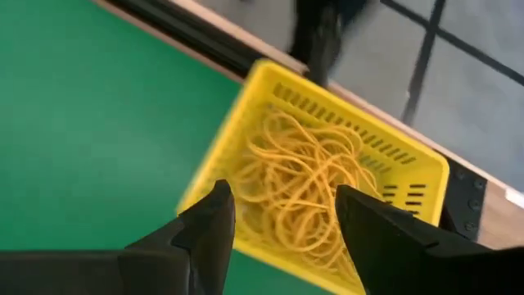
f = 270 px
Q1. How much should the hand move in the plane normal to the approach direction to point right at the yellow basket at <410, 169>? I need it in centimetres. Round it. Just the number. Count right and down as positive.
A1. [+10, +3]

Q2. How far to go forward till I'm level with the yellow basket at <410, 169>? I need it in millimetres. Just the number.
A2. 89

